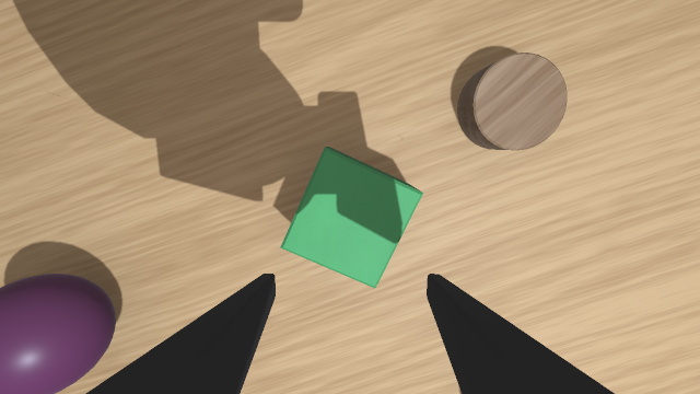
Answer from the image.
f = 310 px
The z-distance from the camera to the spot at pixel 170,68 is 19 centimeters.
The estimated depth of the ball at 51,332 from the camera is 16 centimeters.
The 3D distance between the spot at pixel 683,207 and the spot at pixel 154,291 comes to 36 centimeters.
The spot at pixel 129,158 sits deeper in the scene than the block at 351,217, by 4 centimeters.
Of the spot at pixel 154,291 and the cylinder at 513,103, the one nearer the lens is the cylinder at 513,103.
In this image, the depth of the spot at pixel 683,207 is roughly 20 centimeters.
